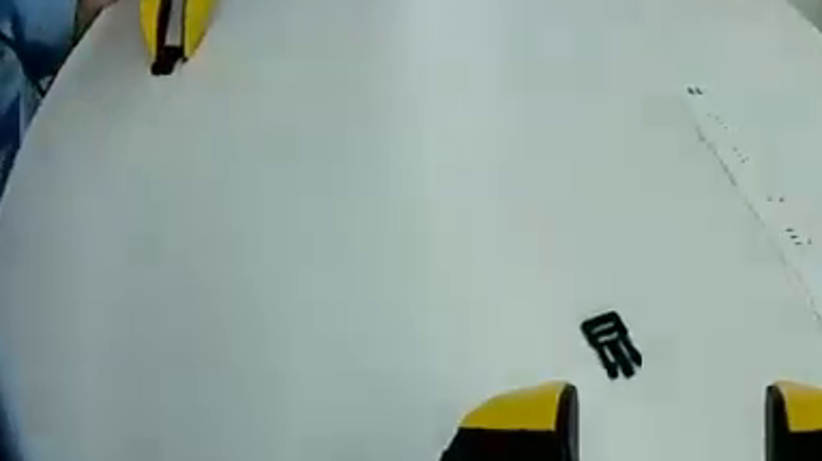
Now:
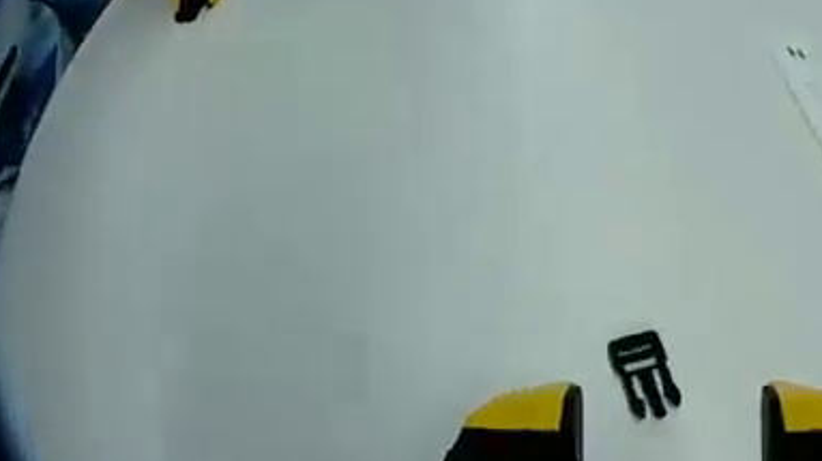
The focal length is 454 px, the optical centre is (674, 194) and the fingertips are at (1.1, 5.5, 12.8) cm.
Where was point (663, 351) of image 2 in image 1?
[623, 327]
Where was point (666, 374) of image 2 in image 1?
[628, 346]
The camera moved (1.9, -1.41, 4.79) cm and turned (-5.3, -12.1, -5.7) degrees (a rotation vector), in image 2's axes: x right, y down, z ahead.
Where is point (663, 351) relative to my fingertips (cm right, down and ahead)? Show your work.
Same point in image 1: (623, 327)
Lens distortion: small
Without the rotation = (623, 327) rotated by (5.3, 12.1, 5.7) degrees = (709, 281)
Parallax in y = 281 - 351 = -70 px
Pixels from centre = 281 - 194 = 87 px
Depth = (focal length * move down - pixels from centre * move ahead) / parallax = (454 * (-1.41) - 87 * 4.79) / (-70) = (-640.14 - 416.73) / (-70) = -1056.87 / (-70) = 15.1 cm
Right of the camera: about -0.4 cm
Down from the camera: about 5.5 cm
From the fingertips = (right, down, depth) - fingertips = (-0.4, 5.5, 15.1) - (1.1, 5.5, 12.8) = (-1.5, 0.0, 2.3) cm
Between the fingers? no
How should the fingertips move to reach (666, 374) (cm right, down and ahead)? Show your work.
Same point in image 1: (628, 346)
Lens distortion: small
Without the rotation = (628, 346) rotated by (5.3, 12.1, 5.7) degrees = (712, 300)
Parallax in y = 300 - 374 = -74 px
Pixels from centre = 300 - 194 = 106 px
Depth = (focal length * move down - pixels from centre * move ahead) / parallax = (454 * (-1.41) - 106 * 4.79) / (-74) = (-640.14 - 507.74) / (-74) = -1147.88 / (-74) = 15.5 cm
Right of the camera: about -0.3 cm
Down from the camera: about 6.5 cm
From the fingertips = (right, down, depth) - fingertips = (-0.3, 6.5, 15.5) - (1.1, 5.5, 12.8) = (-1.4, 1.0, 2.7) cm
Between the fingers? no
